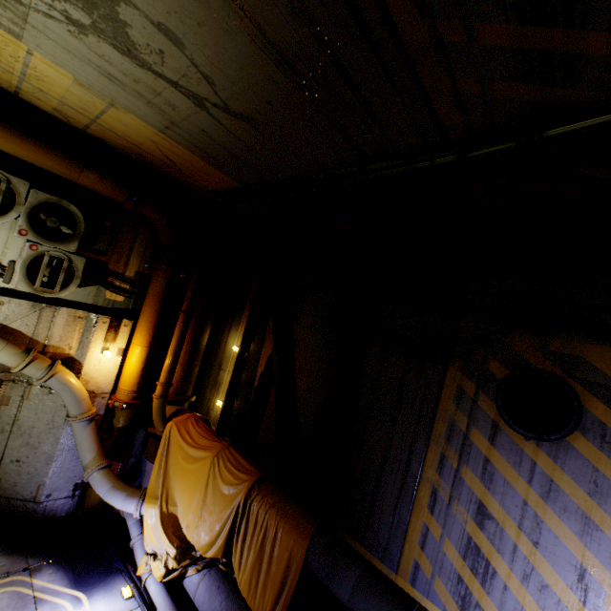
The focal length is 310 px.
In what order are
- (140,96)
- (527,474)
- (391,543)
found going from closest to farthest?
(527,474) → (140,96) → (391,543)

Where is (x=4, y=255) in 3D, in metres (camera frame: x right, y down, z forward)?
(-5.11, -0.85, 5.18)

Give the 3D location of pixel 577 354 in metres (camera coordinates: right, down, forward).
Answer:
(3.16, 0.57, 3.56)

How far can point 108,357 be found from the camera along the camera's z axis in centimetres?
620

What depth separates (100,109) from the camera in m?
4.46

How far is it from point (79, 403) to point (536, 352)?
24.3 feet

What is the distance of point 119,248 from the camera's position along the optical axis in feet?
21.0

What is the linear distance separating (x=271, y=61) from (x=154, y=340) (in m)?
5.65

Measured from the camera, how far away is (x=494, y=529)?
3.68 metres

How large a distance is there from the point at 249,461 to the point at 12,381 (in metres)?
4.70

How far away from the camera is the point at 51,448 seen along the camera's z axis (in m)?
5.80

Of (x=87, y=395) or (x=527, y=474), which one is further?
(x=87, y=395)

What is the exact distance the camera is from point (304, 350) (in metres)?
6.17

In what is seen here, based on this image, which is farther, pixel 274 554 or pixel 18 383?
pixel 18 383

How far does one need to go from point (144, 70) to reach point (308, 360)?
193 inches

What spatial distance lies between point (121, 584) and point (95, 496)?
1.88m

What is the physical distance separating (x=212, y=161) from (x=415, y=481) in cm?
589

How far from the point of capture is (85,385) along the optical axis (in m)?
5.99

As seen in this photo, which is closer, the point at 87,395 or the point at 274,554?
the point at 274,554

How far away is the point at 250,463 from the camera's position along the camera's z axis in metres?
5.07

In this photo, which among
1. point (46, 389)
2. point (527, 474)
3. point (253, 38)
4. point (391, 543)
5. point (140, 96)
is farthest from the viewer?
point (46, 389)

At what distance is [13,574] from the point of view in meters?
4.74

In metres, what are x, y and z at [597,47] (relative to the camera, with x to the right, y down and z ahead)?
(1.88, -1.66, 1.96)
